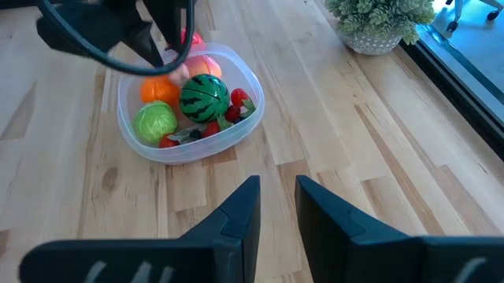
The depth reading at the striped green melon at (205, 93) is 28.8 cm.
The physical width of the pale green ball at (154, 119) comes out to 4.9 cm.
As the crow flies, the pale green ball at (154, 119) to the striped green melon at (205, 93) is 6.7 cm.
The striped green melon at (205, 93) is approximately 5.8 cm in width.
